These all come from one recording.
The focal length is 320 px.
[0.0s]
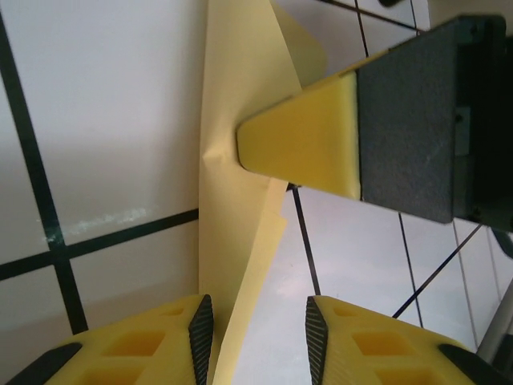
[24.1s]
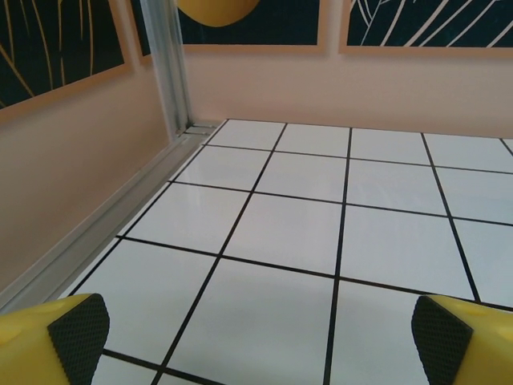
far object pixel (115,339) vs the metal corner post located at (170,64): The metal corner post located at (170,64)
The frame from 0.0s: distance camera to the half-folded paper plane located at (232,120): 10.2 cm
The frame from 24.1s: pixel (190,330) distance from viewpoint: 21.9 cm
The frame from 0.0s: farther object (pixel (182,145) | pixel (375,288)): Pixel (375,288)
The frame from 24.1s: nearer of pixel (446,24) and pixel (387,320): Pixel (387,320)
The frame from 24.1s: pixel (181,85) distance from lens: 52.9 cm
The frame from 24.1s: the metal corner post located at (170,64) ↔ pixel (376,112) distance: 33.1 cm
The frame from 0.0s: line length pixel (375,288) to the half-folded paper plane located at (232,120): 14.3 cm
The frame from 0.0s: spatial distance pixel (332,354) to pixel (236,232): 5.2 cm
